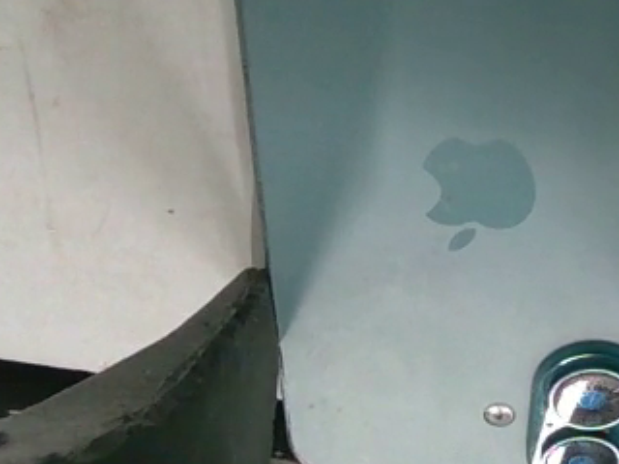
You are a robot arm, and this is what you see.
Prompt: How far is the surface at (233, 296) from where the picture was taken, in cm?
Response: The depth is 13.6 cm.

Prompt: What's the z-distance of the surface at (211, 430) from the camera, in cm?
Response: That's 10.4 cm.

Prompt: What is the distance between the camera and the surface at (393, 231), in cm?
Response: About 13.6 cm from the camera.

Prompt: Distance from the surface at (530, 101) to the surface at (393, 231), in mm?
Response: Roughly 31 mm.

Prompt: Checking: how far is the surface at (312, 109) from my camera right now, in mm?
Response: Around 129 mm.

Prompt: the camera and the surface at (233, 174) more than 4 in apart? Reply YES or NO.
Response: YES

